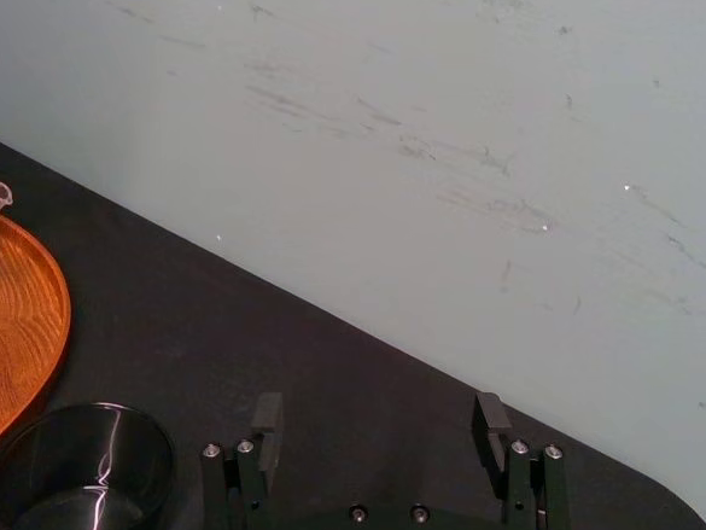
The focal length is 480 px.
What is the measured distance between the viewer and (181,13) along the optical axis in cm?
40.7

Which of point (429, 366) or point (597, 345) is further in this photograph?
point (429, 366)

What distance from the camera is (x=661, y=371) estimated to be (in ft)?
1.262

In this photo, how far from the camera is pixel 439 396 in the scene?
15.89 inches

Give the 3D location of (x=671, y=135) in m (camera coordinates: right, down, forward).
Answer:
(0.223, -0.090, 0.325)

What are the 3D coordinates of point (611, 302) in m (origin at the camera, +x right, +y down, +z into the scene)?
(0.209, 0.030, 0.378)

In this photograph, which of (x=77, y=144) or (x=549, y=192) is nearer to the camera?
(x=549, y=192)

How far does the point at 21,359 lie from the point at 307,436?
18.0 centimetres

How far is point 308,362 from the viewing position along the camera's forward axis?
0.380m

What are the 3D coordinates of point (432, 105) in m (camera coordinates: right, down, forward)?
(0.062, -0.124, 0.369)

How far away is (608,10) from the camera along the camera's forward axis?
1.021 feet

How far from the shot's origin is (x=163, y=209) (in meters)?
0.481

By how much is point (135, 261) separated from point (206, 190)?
3.72 inches

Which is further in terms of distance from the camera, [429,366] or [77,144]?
[77,144]

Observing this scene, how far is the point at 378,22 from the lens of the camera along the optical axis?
36.0 centimetres

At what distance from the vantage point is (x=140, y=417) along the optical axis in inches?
8.65

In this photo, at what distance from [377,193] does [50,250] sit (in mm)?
273

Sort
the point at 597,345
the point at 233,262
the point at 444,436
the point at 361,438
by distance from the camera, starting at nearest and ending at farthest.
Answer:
the point at 361,438 → the point at 444,436 → the point at 597,345 → the point at 233,262

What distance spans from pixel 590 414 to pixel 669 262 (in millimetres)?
152

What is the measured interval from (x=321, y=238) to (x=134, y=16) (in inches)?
10.10

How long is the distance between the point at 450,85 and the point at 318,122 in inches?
4.47

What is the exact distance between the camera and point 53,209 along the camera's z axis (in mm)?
441

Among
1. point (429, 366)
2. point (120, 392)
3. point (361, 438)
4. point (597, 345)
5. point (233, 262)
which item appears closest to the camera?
point (120, 392)
